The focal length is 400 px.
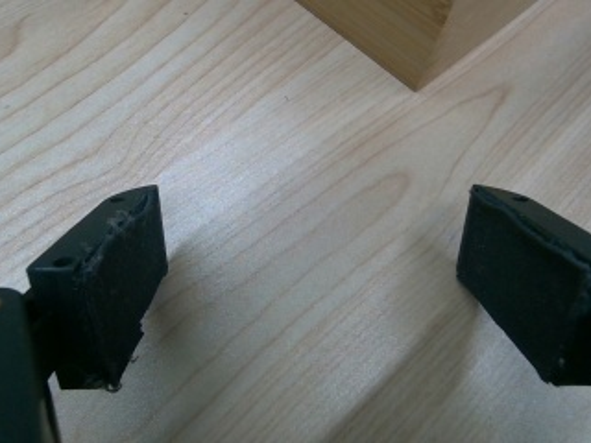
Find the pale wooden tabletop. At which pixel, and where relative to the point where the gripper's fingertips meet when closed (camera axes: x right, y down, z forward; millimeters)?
(283, 185), offset (-11, -16, -2)

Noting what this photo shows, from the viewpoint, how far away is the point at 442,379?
0.09 meters

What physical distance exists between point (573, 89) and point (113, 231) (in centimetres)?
14.2

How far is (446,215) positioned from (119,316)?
0.08m

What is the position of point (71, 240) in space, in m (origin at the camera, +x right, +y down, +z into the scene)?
(-0.037, 0.003, 0.064)

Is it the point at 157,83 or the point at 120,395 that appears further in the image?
the point at 157,83

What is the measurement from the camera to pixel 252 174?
0.11 metres

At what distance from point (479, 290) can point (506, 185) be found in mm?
40

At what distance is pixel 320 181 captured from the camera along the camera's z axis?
0.365 ft

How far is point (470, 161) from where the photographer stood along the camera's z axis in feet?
0.38

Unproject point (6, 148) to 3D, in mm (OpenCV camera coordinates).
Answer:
(-84, -21, 112)

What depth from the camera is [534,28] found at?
14.1 centimetres

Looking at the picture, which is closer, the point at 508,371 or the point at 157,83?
the point at 508,371

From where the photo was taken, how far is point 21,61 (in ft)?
0.41

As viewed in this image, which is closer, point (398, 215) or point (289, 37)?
point (398, 215)

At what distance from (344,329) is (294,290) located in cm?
1.5

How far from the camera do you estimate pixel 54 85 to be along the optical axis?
0.403ft

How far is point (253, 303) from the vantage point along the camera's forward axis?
96 mm
